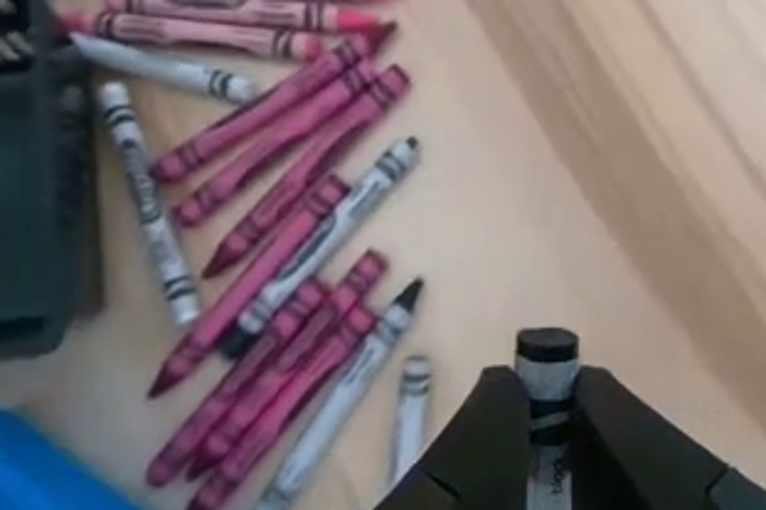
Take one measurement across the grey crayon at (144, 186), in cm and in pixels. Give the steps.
True size ~ 8.3 cm
Endpoints: (110, 85), (191, 323)
Size in the image = sqrt((191 - 110)**2 + (323 - 85)**2) = 251 px
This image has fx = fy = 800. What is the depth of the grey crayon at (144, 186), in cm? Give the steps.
Depth = focal length * true size / size in the image = 800 * 8.3 / 251 = 26.5 cm
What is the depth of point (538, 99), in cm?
26.2
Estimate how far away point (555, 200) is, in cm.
25.8
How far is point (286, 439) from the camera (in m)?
0.252
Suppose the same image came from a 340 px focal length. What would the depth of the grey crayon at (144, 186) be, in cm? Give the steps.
Depth = focal length * true size / size in the image = 340 * 8.3 / 251 = 11.2 cm
